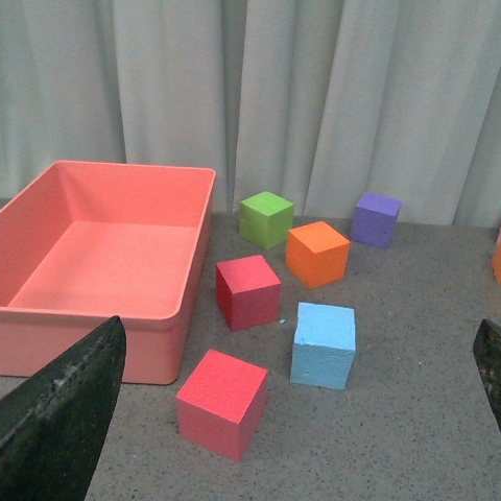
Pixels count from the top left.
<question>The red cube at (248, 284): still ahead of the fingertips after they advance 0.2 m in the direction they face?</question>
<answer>yes</answer>
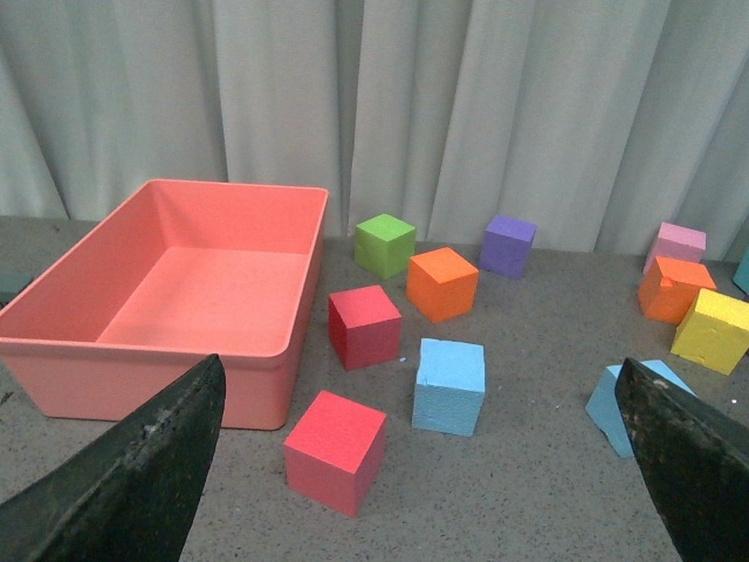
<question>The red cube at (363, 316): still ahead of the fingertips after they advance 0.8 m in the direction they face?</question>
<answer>no</answer>
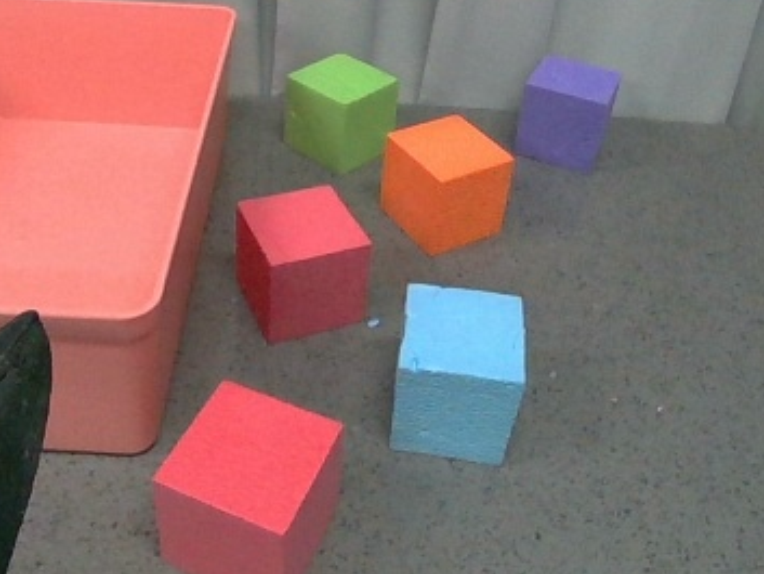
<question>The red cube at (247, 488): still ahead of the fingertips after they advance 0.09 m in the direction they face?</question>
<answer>yes</answer>
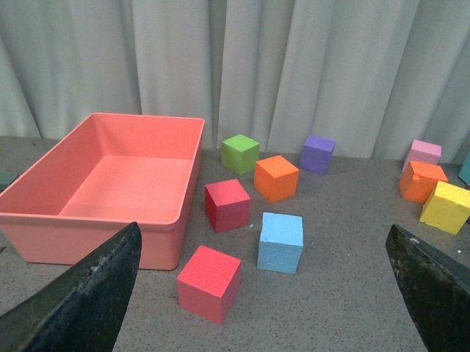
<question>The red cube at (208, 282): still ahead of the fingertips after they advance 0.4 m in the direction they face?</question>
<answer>no</answer>
